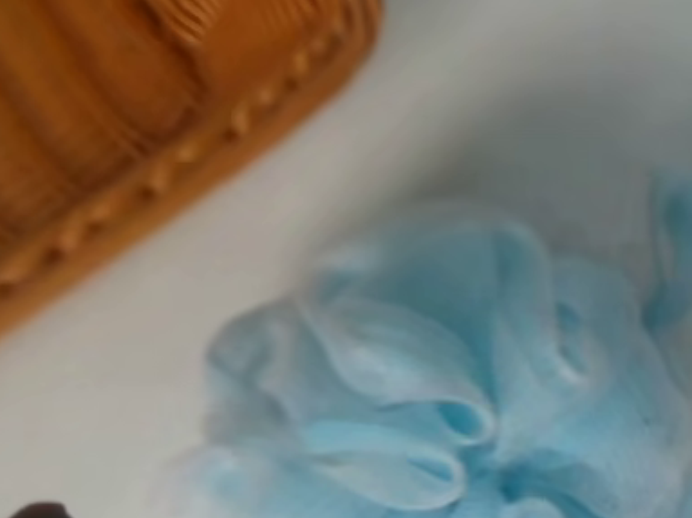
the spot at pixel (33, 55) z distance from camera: 13.2 inches
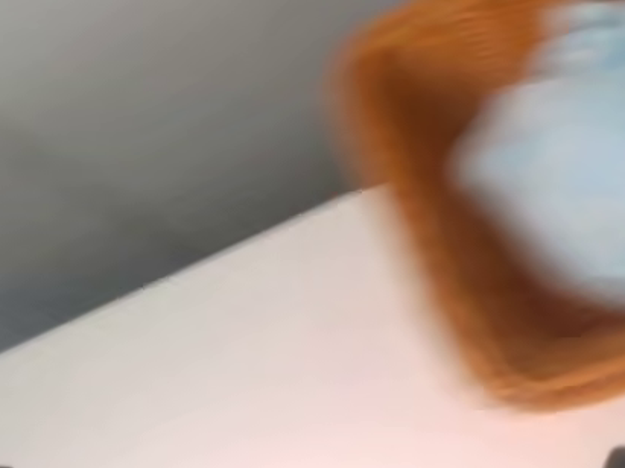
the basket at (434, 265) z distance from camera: 16.6 inches
